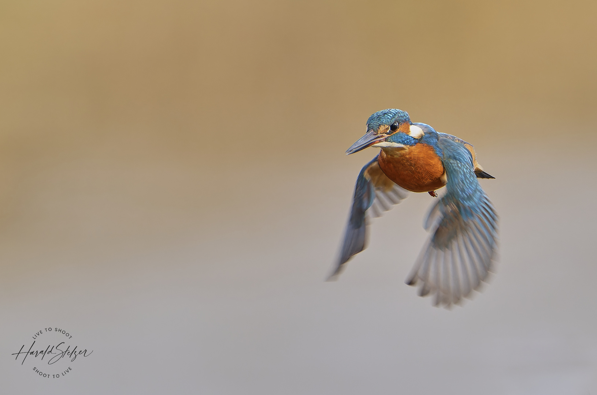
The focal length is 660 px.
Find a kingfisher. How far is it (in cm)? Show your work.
Position in the image: (445, 219)
Endpoints: (377, 112), (471, 290)
Size in the image = √((471 − 377)² + (290 − 112)²) = 201 px
Actual size ≈ 11.8 cm
Depth = focal length × actual size ÷ size in the image = 660 × 11.8 ÷ 201 = 38.7 cm
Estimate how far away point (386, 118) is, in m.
0.357
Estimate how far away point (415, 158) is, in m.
0.374
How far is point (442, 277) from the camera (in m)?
0.388
